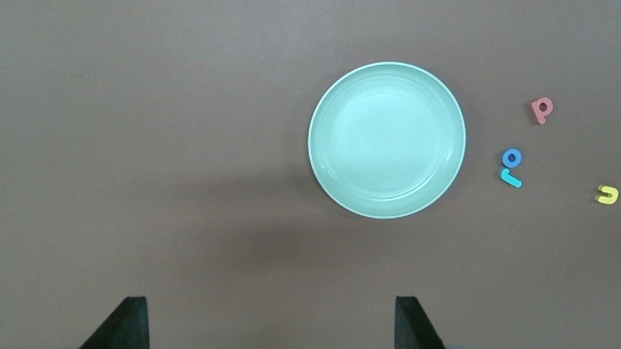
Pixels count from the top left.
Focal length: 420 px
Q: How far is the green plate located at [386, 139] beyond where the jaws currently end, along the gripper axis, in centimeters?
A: 38.3 centimeters
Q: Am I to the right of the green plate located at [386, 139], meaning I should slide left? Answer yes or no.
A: No
